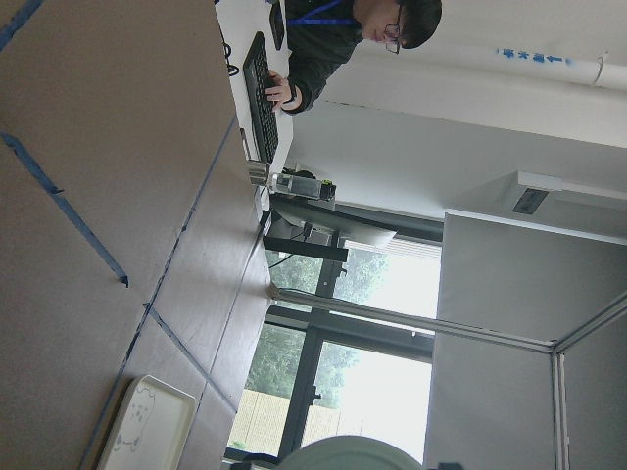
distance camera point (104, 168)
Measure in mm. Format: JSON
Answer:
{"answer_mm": 479}
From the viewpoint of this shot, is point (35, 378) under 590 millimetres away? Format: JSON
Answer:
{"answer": true}
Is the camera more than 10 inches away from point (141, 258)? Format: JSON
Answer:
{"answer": true}
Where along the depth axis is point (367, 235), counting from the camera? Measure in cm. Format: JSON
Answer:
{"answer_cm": 121.0}
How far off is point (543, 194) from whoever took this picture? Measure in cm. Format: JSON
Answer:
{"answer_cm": 276.8}
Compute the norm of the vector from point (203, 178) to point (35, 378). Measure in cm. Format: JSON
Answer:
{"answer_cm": 40.4}
